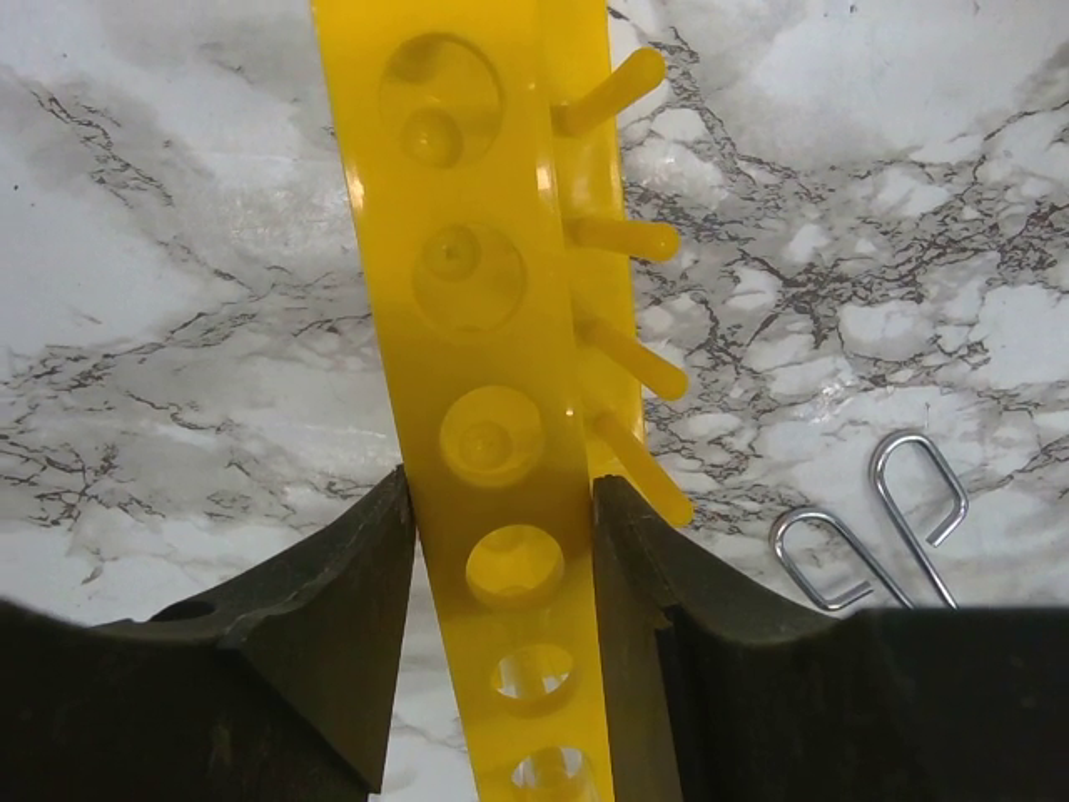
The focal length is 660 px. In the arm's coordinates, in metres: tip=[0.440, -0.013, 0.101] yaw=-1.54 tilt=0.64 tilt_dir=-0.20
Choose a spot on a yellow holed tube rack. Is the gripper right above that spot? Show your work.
Yellow holed tube rack: at (476, 109)
Spot straight below the gripper: (510, 491)
Gap right in the picture ≈ -0.006 m
Gap up in the picture ≈ 0.078 m
Picture right, in the arm's axes = (cos(yaw), sin(yaw)) = (cos(-1.54), sin(-1.54)) = (0.031, -1.000)
Picture up, in the arm's axes = (-sin(yaw), cos(yaw)) = (1.000, 0.031)
Move = gap right × picture right + gap up × picture up = -0.006 × (0.031, -1.000) + 0.078 × (1.000, 0.031) = (0.078, 0.008) m
Target = tip + move = (0.440, -0.013) + (0.078, 0.008) = (0.518, -0.005) m
Length of the move = √(0.078² + 0.008²) = 0.078 m
Lined up (within 0.02 m)? 0.078 ≥ 0.02, so no
